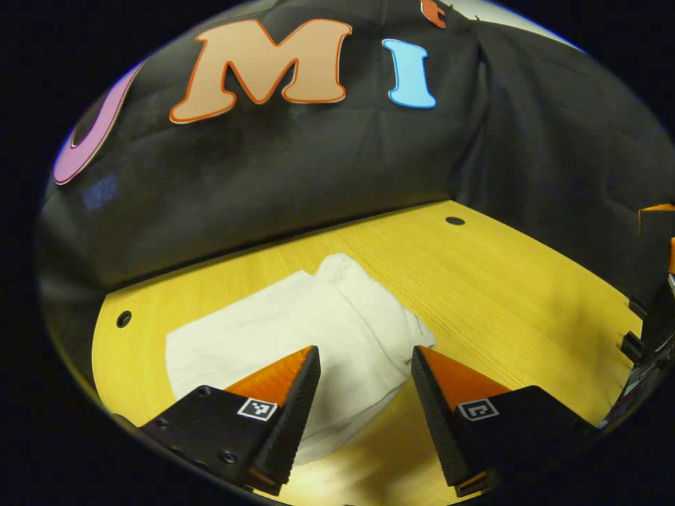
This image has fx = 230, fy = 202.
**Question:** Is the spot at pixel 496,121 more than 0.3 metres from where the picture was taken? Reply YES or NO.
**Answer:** YES.

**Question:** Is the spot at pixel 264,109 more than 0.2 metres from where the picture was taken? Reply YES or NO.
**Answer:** YES.

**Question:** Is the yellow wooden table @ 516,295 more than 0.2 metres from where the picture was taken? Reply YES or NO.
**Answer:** YES.

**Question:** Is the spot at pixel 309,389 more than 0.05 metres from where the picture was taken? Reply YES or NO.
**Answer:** YES.

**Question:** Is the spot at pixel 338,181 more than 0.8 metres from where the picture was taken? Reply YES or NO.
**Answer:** NO.

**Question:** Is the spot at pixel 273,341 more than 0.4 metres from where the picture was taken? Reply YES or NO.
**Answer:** NO.

